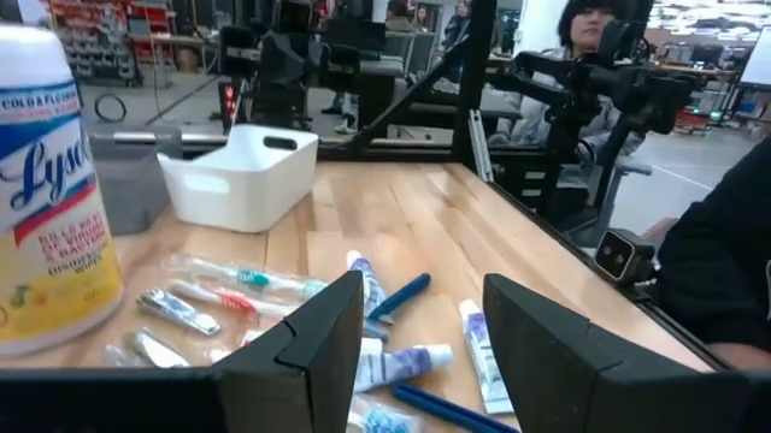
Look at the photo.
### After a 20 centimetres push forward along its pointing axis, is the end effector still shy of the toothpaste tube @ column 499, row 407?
No.

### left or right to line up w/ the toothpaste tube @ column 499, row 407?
Should be right.

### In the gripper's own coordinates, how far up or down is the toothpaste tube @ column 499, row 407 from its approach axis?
It's 15.0 centimetres down.

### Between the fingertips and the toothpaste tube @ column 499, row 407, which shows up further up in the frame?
In the frame, the fingertips appear further up.

